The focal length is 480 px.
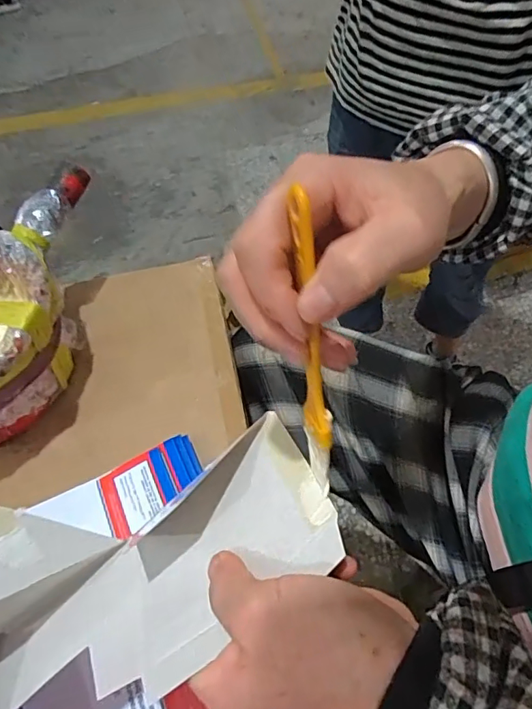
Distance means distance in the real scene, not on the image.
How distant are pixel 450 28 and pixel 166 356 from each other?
1.522ft

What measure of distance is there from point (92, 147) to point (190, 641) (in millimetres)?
2502

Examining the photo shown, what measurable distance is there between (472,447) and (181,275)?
36.7 centimetres

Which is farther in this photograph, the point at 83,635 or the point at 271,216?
the point at 83,635

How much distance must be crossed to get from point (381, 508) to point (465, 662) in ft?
0.974

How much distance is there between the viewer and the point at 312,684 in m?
0.172

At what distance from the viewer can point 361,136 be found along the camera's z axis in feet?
2.370

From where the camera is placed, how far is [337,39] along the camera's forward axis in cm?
67.8

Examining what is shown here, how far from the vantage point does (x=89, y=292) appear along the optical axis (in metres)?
0.566

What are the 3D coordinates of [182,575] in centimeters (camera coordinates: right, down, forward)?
(-4.1, 11.3, 25.6)

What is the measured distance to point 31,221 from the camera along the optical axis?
0.486 metres

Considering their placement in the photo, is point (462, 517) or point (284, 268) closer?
point (284, 268)

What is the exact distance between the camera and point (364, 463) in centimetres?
45.1

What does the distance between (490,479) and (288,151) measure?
80.78 inches

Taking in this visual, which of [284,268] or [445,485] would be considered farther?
[445,485]

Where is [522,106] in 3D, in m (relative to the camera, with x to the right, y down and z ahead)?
(0.144, -0.140, 0.252)

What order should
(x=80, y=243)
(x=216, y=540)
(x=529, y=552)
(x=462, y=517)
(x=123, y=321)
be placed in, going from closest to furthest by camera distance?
(x=216, y=540) < (x=529, y=552) < (x=462, y=517) < (x=123, y=321) < (x=80, y=243)

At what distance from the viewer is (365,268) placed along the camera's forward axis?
166mm

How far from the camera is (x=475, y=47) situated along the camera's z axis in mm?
493

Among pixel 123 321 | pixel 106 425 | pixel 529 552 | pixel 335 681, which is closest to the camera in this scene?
pixel 335 681

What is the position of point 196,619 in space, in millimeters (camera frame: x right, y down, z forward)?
(-31, 122, 231)

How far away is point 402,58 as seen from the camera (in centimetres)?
55.6

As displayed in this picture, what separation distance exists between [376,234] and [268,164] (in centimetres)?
202.4
